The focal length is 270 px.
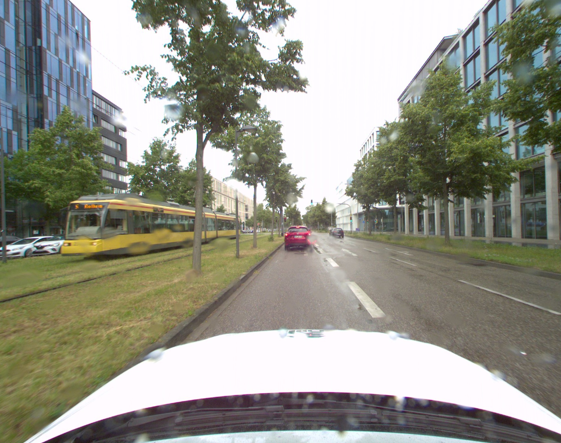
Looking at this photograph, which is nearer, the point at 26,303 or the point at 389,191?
the point at 26,303

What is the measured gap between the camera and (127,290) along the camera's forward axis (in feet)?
22.0

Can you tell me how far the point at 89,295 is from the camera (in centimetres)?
634

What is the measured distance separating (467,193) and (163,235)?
20607 millimetres

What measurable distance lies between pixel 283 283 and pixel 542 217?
29.2m

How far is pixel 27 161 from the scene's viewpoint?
91.5 ft

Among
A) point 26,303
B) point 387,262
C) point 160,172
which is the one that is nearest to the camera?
point 26,303

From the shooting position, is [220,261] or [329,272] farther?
[220,261]

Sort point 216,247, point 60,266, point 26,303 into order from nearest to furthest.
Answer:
point 26,303, point 60,266, point 216,247

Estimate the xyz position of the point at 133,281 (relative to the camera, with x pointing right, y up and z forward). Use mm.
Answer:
(-4105, -1677, 7964)

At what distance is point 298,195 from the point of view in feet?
123

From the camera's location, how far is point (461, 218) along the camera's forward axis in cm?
3883

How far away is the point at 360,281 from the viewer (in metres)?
7.26

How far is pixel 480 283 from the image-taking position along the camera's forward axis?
6694mm

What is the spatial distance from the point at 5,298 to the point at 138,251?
9.29 meters

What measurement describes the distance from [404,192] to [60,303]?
87.9 ft

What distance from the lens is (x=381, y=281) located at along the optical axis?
23.7 feet

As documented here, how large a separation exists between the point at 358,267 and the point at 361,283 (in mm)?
2867

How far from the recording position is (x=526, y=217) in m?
25.4

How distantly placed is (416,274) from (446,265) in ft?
8.67

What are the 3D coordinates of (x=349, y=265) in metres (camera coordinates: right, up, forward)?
(2.71, -1.71, 10.49)

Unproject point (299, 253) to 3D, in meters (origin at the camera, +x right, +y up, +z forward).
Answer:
(1.16, -1.86, 15.91)
